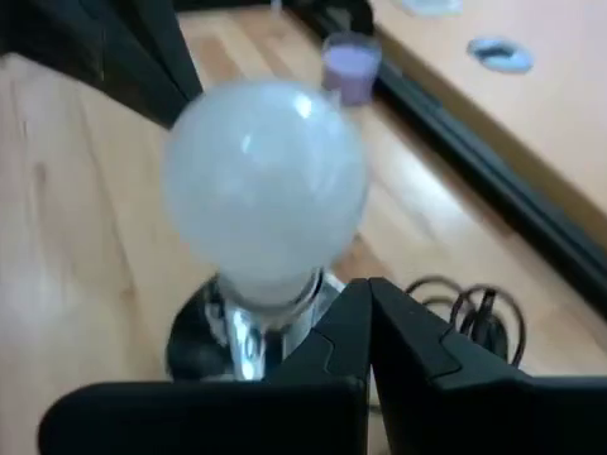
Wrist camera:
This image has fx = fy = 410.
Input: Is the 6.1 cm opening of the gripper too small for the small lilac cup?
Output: No
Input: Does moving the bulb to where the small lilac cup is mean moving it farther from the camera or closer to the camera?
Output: farther
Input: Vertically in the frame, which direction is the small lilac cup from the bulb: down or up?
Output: up
